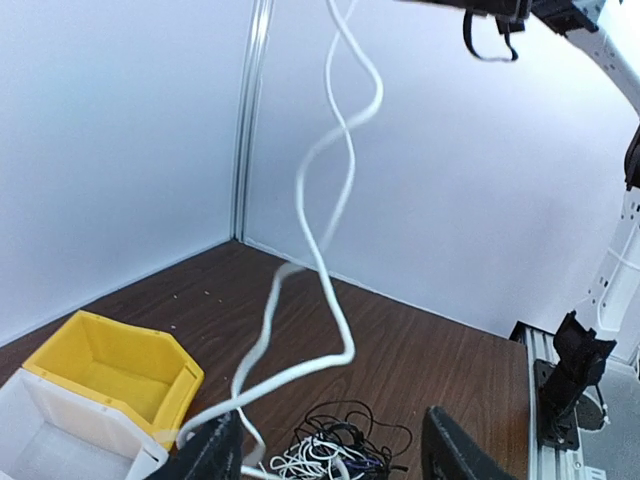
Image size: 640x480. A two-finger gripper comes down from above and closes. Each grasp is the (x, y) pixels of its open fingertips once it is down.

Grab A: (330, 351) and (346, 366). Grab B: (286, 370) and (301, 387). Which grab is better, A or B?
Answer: B

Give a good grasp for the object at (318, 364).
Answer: [[268, 375], [288, 398]]

